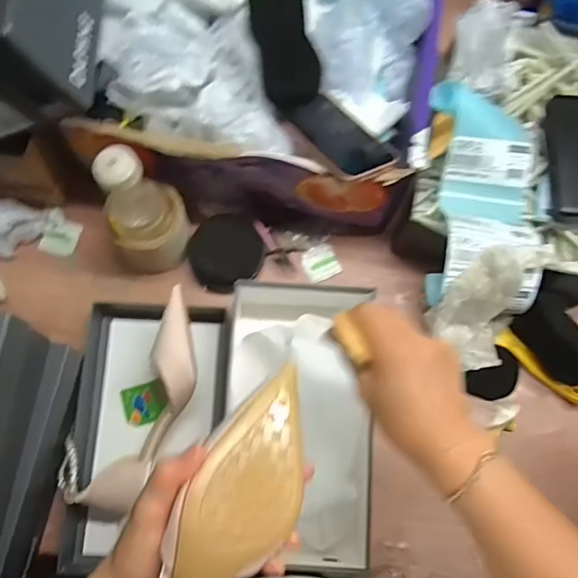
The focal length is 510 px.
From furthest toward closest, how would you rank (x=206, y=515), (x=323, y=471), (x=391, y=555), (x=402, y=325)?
(x=391, y=555) → (x=323, y=471) → (x=402, y=325) → (x=206, y=515)

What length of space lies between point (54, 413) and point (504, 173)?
580mm

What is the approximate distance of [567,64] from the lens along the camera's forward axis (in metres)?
0.674

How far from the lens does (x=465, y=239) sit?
1.884 feet

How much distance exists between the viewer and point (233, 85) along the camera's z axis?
57.4cm

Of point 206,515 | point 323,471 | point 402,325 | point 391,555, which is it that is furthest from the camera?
point 391,555

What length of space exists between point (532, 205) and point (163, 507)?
550 mm

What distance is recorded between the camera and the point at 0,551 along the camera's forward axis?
0.456 metres

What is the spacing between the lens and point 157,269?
0.636 m

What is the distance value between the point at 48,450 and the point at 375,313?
1.253 ft

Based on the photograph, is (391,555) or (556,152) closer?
(391,555)

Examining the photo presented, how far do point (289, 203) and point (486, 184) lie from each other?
0.239 meters

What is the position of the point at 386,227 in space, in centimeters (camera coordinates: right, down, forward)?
(12.5, -7.4, 66.4)

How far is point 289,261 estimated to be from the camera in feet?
2.176

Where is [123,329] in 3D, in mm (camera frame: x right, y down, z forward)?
(-207, 54, 629)

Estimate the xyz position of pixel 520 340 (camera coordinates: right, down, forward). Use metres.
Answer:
(0.284, 0.066, 0.623)

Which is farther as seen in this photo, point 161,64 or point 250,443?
point 161,64

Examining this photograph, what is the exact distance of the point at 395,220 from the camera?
657 millimetres

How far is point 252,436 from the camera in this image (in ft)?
1.024

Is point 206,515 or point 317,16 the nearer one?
point 206,515

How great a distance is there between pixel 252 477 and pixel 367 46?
1.603 ft

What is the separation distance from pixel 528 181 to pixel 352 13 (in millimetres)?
280

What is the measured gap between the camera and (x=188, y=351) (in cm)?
54.3
